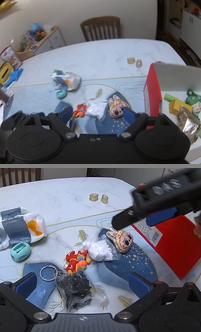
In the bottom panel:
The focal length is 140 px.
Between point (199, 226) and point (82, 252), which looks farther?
point (82, 252)

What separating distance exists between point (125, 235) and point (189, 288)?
207 millimetres

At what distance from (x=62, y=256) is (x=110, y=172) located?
2.82m

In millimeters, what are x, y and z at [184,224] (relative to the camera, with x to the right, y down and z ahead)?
(159, -45, 231)

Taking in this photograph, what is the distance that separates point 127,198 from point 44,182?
0.32 m

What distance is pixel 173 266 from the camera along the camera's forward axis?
27.4 centimetres

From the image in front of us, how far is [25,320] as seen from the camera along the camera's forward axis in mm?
53

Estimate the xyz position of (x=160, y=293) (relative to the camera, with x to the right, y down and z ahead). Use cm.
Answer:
(4.0, 2.9, 8.5)

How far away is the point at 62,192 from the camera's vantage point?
43.0 centimetres

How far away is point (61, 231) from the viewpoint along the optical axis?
29.6 centimetres

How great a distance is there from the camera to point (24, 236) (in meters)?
0.24

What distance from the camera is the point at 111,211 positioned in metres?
0.40

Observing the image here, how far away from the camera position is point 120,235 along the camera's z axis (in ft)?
0.91

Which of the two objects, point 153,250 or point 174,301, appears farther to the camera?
point 153,250

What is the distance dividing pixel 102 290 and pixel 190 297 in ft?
0.51

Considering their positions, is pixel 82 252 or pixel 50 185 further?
pixel 50 185

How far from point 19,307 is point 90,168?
337.5cm

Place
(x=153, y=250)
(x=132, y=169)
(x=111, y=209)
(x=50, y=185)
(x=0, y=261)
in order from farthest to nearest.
(x=132, y=169), (x=50, y=185), (x=111, y=209), (x=153, y=250), (x=0, y=261)

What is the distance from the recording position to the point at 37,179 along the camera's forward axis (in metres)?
0.95

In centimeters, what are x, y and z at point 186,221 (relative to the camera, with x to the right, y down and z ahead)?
(16.1, -4.9, 22.5)

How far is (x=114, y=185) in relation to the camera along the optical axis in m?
0.57

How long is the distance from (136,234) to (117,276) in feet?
0.46

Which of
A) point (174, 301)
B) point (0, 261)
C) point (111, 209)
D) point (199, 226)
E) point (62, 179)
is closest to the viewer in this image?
point (174, 301)
